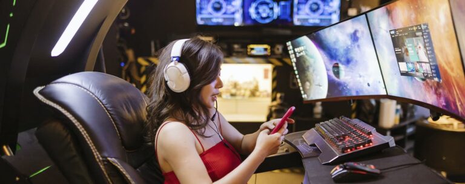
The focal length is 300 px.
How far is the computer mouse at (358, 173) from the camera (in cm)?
98.3
